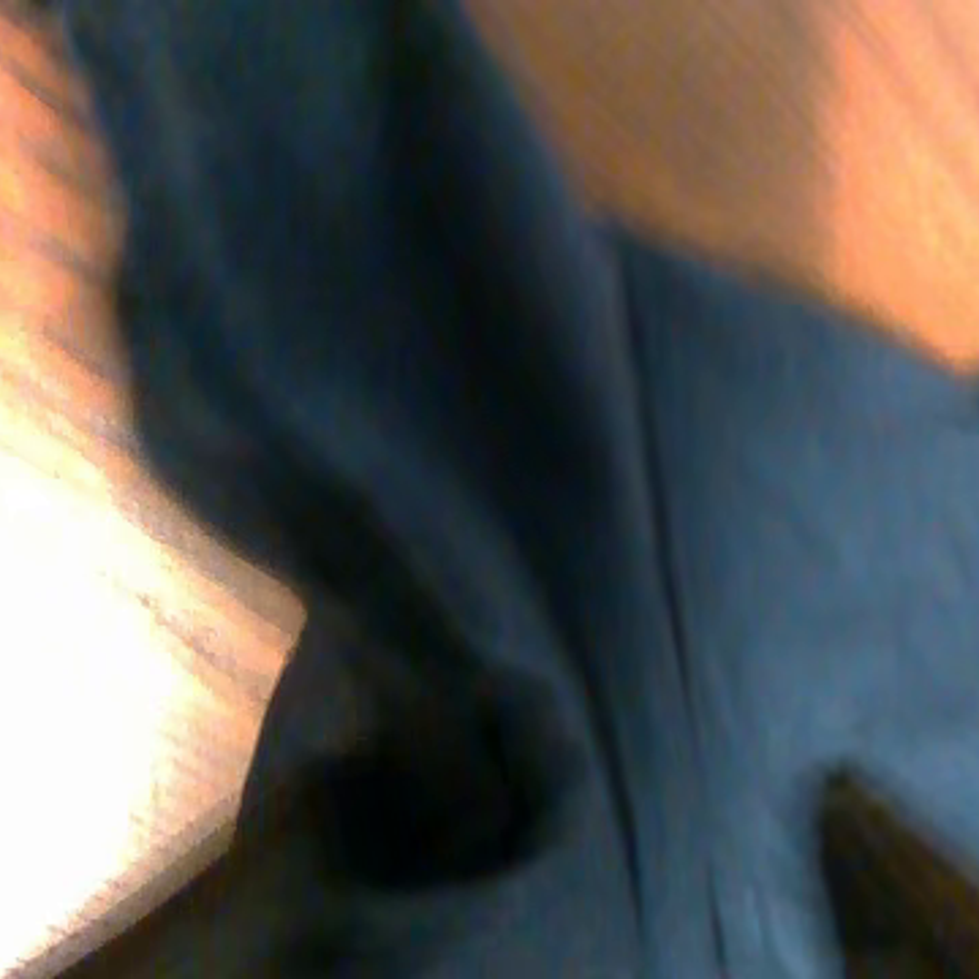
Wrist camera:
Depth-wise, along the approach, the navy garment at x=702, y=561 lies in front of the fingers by 0.108 m.
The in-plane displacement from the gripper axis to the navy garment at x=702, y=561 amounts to 0.027 m to the right and 0.034 m down.
